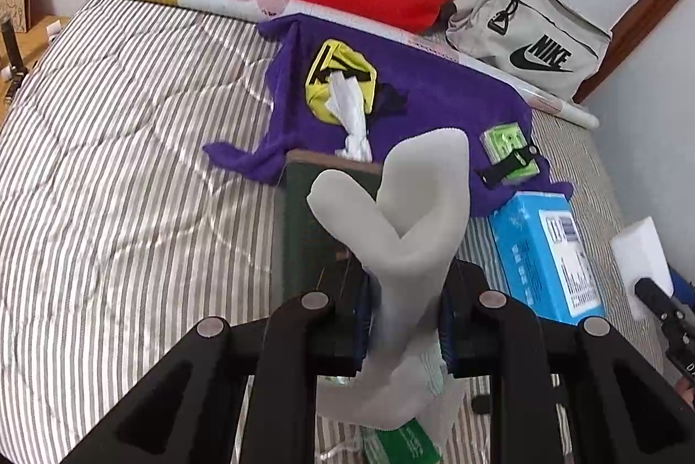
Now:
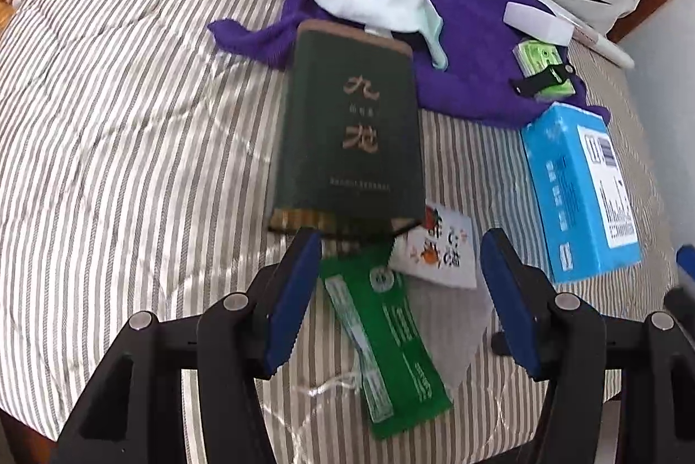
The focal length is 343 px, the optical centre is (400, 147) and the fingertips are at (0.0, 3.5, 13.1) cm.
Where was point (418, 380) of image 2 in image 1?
[410, 441]
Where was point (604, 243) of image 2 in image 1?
[566, 312]
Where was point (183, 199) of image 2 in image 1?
[199, 306]
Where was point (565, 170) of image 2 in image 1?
[529, 253]
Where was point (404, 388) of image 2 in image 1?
[399, 448]
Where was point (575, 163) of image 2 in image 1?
[538, 246]
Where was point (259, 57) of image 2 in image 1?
[251, 176]
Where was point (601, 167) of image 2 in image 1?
[562, 245]
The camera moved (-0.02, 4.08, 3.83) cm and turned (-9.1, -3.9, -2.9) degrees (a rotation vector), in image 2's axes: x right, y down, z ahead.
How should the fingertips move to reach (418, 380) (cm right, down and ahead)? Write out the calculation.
In image 1: (410, 441)
Lens distortion: too large to triangulate
Depth by eye: about 18.0 cm
Right of the camera: about 1.1 cm
Down from the camera: about 14.7 cm
From the fingertips = (right, down, depth) - fingertips = (1.1, 14.7, 18.0) - (0.0, 3.5, 13.1) = (1.1, 11.2, 4.9) cm
Is that point where the fingertips would close? no
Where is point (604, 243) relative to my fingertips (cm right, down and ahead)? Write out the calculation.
In image 1: (566, 312)
Lens distortion: too large to triangulate
Depth by eye: about 23.6 cm
Right of the camera: about 16.6 cm
Down from the camera: about 7.8 cm
From the fingertips = (right, down, depth) - fingertips = (16.6, 7.8, 23.6) - (0.0, 3.5, 13.1) = (16.6, 4.3, 10.5) cm
Is that point where the fingertips would close? no
